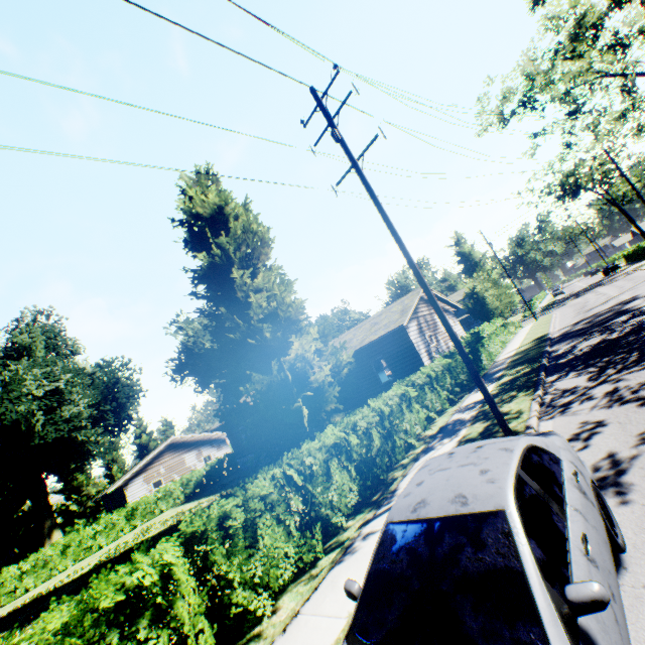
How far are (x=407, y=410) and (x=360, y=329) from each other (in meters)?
12.2

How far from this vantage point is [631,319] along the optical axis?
1458cm

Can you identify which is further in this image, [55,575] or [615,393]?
[55,575]

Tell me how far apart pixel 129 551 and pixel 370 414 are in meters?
16.3

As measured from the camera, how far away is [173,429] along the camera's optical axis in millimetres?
59688

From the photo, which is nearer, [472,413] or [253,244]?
[472,413]

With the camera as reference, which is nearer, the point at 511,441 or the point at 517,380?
the point at 511,441

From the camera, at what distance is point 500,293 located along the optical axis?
32625 mm

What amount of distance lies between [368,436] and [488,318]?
24078mm

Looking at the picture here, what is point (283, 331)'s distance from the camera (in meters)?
19.3

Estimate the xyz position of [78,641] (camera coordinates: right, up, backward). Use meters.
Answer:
(-2.96, -3.87, -3.91)

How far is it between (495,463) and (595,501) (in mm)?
1383

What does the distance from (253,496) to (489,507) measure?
4943mm

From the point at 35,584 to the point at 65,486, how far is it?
3271cm

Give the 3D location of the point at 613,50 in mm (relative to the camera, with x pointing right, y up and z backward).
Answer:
(16383, 15304, -18172)

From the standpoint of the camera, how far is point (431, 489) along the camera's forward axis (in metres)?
3.47

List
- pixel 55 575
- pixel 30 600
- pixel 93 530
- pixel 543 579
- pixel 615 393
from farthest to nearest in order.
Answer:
pixel 93 530, pixel 55 575, pixel 30 600, pixel 615 393, pixel 543 579

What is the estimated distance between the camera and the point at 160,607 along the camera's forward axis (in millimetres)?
4645

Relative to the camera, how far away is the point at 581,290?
1964 inches

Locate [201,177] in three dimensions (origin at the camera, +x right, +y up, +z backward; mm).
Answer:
(-8267, 9845, -21953)

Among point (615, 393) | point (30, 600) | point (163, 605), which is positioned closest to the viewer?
point (163, 605)

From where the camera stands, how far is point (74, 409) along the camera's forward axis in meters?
29.7

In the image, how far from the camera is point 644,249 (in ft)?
161
